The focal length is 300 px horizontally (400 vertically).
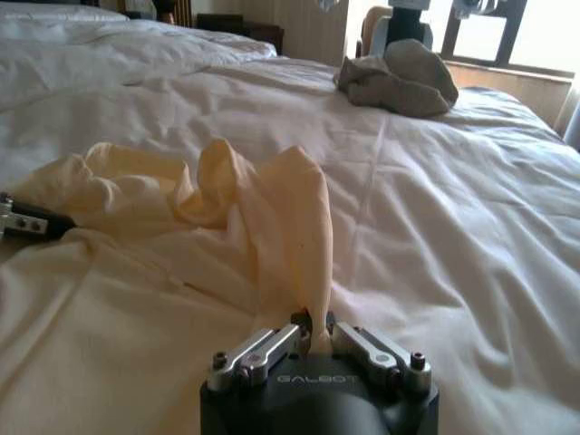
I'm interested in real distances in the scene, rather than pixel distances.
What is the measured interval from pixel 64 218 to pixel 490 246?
41.6cm

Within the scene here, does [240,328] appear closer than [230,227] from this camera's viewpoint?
Yes

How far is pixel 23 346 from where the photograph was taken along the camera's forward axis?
18.0 centimetres

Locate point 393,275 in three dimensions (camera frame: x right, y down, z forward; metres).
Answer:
(0.091, 0.035, 0.269)

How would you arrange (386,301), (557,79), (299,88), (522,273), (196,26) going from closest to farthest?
(386,301) < (522,273) < (299,88) < (196,26) < (557,79)

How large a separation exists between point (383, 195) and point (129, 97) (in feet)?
1.697

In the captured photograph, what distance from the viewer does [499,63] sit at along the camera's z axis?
3.531m

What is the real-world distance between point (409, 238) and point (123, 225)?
0.283m

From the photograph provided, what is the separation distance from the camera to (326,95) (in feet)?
2.848

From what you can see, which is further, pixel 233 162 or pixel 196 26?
pixel 196 26

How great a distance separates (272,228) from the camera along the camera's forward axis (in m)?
0.258

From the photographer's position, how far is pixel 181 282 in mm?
238

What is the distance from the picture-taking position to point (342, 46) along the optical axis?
2.911m

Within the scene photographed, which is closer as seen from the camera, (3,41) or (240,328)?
(240,328)

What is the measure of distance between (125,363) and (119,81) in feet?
2.259

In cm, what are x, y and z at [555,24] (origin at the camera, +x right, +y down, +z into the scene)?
(294.3, -167.6, 329.4)

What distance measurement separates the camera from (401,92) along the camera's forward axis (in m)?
0.754

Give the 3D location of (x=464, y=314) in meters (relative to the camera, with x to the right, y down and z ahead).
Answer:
(0.136, 0.054, 0.233)

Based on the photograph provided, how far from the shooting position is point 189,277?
240 millimetres

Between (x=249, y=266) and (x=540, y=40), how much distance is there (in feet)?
14.931

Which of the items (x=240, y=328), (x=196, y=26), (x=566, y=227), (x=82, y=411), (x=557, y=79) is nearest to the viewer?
(x=82, y=411)

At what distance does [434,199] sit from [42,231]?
0.409 meters

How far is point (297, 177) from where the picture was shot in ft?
0.953
